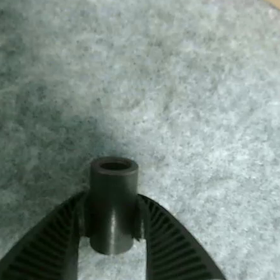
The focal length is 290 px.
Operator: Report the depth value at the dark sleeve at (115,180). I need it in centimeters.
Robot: 10.2 centimeters
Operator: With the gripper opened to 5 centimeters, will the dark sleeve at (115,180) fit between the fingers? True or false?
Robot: true
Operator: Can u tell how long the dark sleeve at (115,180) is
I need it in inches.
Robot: 1.5 inches
